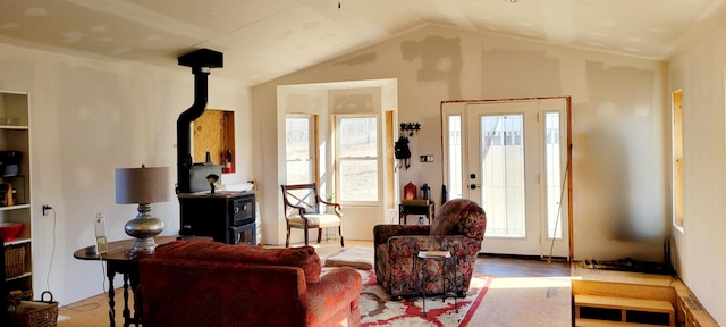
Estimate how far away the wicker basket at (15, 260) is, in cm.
424.0
